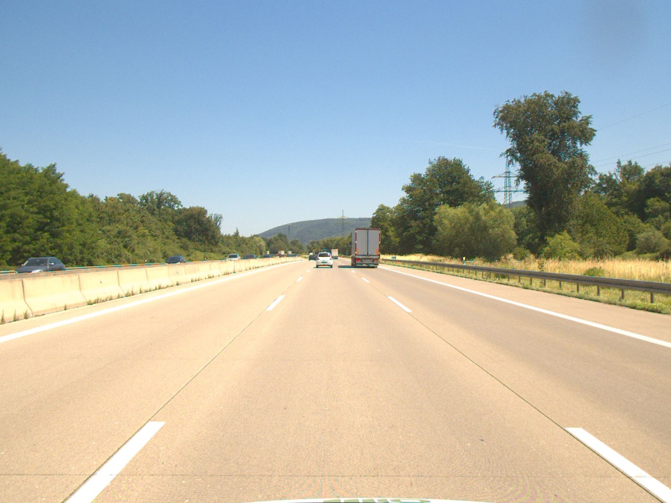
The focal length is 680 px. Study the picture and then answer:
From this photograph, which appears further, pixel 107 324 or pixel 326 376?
pixel 107 324

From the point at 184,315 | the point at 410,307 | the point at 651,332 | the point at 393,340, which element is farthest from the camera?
the point at 410,307

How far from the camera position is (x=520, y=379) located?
8.30 m

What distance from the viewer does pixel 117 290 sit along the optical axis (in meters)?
22.0

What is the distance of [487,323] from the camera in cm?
1481

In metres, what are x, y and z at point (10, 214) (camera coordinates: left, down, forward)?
(29.76, -3.20, 62.31)

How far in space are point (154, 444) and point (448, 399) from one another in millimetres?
3141

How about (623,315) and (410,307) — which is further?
(410,307)

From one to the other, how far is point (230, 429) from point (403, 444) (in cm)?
150

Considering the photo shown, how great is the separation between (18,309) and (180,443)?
10.9 m

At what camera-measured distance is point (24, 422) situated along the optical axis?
607cm

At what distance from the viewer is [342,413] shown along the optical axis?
21.0 feet

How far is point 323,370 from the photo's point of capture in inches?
343

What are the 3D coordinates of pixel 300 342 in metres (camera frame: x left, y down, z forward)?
(0.59, 1.45, 11.34)

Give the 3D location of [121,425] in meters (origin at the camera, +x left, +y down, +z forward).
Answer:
(1.87, 1.45, 5.94)

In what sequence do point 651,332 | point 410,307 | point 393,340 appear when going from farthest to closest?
point 410,307
point 651,332
point 393,340

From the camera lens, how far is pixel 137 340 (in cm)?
1149

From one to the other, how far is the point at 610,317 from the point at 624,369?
7.70m

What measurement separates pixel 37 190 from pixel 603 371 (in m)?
66.2

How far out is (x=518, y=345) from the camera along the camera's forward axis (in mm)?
11292

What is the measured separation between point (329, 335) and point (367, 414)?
5921mm

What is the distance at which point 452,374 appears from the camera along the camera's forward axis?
8.52 metres

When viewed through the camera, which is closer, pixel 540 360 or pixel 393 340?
pixel 540 360
